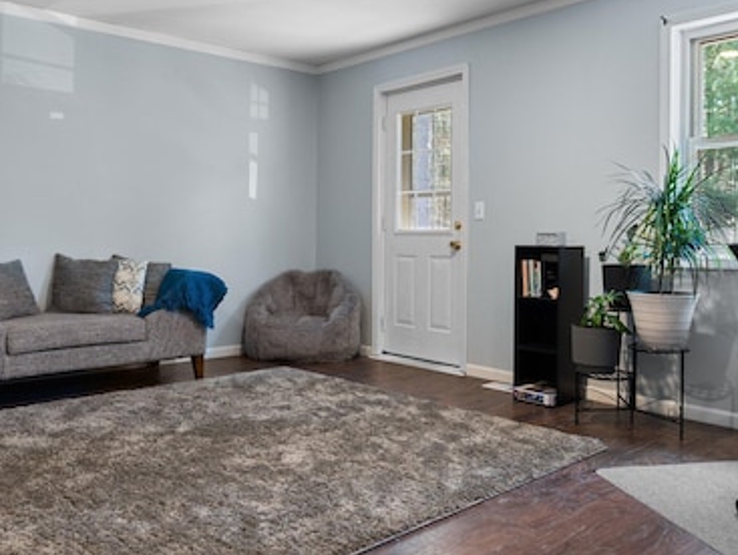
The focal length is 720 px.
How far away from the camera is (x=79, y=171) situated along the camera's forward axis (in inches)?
197

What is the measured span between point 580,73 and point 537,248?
3.58 feet

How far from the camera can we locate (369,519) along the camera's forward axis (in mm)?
2452

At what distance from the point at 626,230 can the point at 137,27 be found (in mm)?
3647

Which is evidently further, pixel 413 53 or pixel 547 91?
pixel 413 53

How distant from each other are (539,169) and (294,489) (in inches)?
109

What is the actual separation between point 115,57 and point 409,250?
8.55 feet

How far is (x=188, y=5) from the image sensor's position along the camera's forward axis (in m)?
4.63

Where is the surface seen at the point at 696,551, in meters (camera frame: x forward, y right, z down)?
(2.28, 1.00, 0.84)

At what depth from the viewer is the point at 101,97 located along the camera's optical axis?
5083 millimetres

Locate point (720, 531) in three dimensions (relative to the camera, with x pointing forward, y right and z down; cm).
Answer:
(243, 115, 83)

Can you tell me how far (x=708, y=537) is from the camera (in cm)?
238

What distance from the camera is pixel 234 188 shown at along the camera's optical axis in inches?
230

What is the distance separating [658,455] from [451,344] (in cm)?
219

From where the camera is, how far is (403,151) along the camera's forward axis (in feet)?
18.7

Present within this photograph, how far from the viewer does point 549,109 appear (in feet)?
14.9

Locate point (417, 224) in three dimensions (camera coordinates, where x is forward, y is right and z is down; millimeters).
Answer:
(5625, 374, -420)

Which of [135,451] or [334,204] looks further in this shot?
[334,204]

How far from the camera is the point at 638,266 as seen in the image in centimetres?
392

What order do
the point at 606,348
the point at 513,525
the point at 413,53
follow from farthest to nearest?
the point at 413,53, the point at 606,348, the point at 513,525

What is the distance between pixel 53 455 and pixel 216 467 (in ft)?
2.46

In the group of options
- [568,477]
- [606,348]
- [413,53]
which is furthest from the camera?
[413,53]

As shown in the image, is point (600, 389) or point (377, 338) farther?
point (377, 338)
